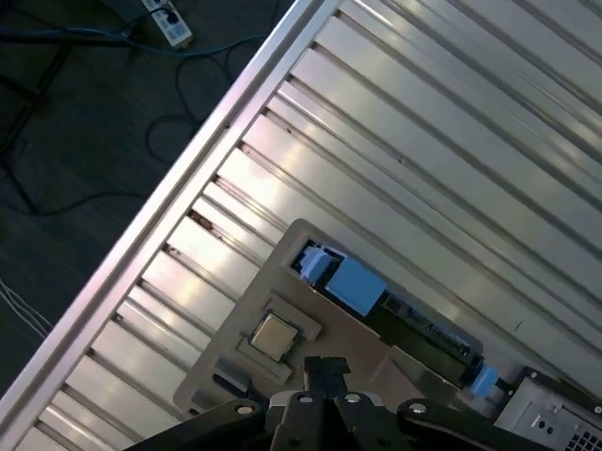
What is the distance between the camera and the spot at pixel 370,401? Roughly 116 mm.
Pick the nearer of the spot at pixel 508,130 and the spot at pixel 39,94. Going with the spot at pixel 508,130.
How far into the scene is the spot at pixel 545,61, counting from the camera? The spot at pixel 545,61 sits about 364 mm away.
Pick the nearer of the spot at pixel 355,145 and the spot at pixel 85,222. Looks like the spot at pixel 355,145.
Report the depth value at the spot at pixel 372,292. 193 mm from the camera.
